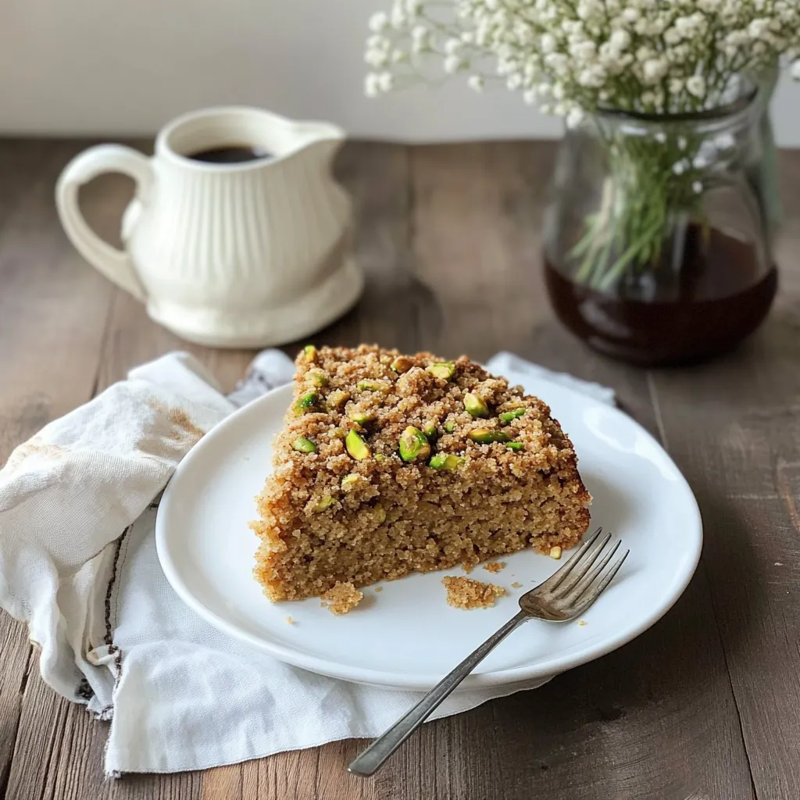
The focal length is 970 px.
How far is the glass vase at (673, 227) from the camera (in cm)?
48.6
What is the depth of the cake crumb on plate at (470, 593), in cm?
36.7
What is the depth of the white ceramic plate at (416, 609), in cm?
36.8
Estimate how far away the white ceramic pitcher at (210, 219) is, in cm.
52.4
